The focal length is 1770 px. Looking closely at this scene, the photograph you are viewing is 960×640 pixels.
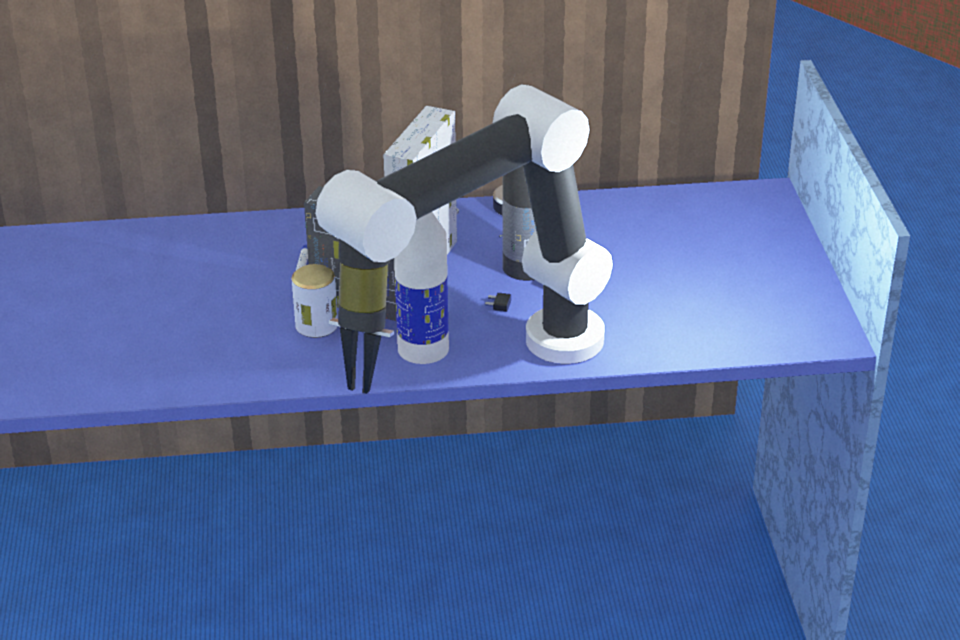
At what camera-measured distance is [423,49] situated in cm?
355.7

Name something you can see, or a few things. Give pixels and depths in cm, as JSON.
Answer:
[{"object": "can", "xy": [314, 300], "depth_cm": 302.0}]

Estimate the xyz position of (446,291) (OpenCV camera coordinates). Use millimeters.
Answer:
(-56, -48, 2959)

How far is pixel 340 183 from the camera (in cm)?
261.6

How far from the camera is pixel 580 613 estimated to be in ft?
12.048

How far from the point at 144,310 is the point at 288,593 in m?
0.855

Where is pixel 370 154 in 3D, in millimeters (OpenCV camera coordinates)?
(-228, -345, 3685)

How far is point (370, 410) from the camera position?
13.383ft

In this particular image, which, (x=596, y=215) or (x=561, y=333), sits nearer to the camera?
(x=561, y=333)

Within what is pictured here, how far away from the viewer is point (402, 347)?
3.009 m

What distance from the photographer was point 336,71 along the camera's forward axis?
356.5 centimetres

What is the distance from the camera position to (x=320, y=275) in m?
3.032

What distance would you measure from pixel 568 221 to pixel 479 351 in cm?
31.7

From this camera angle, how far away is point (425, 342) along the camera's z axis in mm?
2982

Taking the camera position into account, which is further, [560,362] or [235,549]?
[235,549]

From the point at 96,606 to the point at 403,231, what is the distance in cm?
147.3

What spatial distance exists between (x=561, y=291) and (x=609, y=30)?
0.857m

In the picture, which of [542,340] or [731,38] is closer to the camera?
[542,340]
